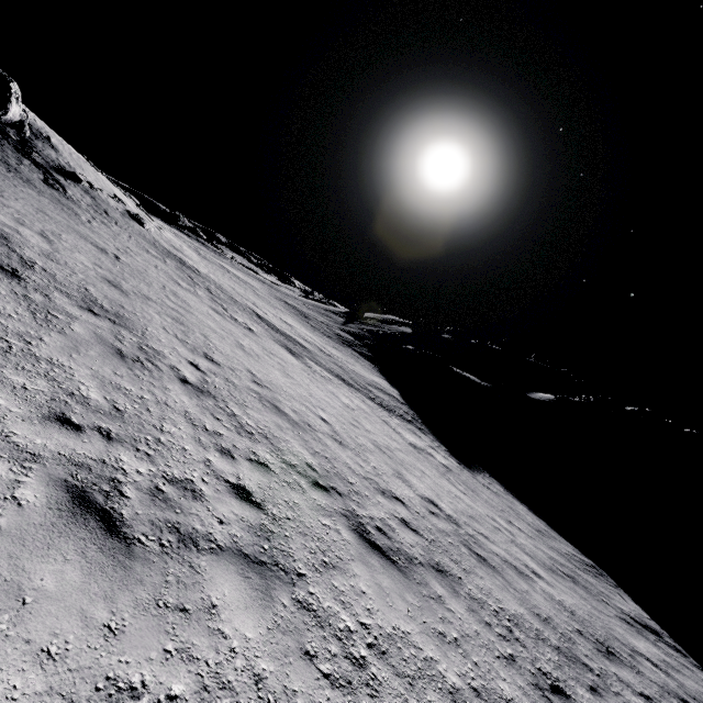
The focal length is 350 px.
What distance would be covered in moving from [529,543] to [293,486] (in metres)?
11.0

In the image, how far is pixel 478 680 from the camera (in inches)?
179

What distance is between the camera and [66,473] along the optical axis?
11.4 feet

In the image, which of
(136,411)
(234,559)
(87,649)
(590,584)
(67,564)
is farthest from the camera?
(590,584)

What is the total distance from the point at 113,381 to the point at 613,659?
11759 mm

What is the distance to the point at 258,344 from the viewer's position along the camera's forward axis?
14.7 metres

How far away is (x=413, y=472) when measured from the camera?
11.7 metres

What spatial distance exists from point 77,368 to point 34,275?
355 centimetres

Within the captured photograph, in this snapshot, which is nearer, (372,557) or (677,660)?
(372,557)

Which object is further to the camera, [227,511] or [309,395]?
[309,395]

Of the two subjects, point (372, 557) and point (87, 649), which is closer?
point (87, 649)

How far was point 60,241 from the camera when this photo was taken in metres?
10.3

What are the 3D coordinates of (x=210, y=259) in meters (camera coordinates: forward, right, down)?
(36.38, -14.61, -9.49)

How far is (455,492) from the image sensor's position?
41.9 ft

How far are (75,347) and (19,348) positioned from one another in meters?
0.91

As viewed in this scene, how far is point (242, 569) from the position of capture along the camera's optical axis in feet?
12.4

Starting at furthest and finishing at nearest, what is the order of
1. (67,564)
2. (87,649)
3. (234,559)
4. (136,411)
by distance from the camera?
(136,411)
(234,559)
(67,564)
(87,649)

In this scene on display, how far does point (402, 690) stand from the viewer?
145 inches

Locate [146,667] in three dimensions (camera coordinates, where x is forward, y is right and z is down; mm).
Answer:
(2477, -1443, 2225)

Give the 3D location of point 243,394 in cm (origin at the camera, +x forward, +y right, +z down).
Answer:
(841, -259, 104)

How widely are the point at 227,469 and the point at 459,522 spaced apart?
751cm

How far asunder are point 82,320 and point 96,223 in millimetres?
12295

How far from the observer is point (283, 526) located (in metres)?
4.89
